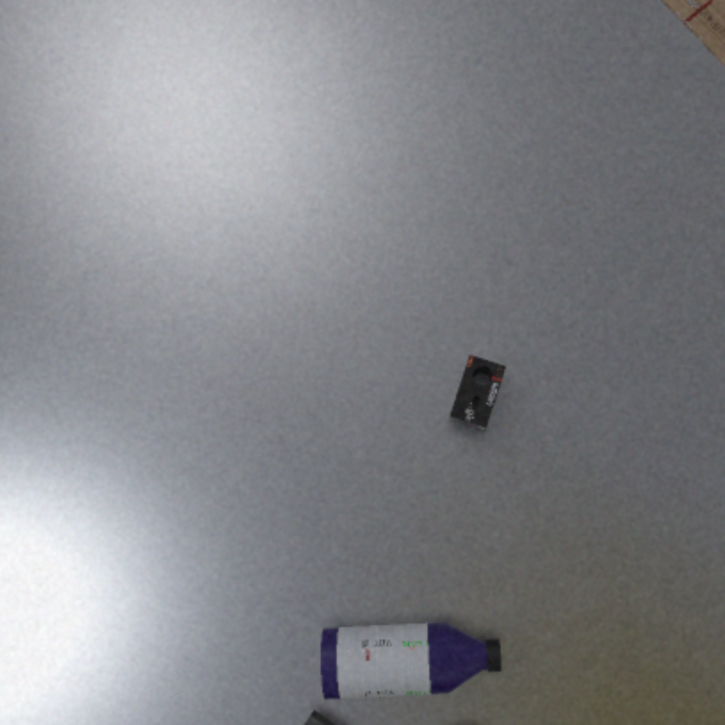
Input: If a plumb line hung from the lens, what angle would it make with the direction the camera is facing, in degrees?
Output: 10°.
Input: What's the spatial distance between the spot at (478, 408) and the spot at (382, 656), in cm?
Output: 24.5 cm.
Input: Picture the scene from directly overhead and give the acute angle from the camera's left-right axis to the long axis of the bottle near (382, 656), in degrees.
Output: 2°.
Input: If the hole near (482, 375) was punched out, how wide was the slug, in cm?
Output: 1.9 cm.
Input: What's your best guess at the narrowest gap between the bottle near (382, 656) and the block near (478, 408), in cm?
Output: 18.6 cm.
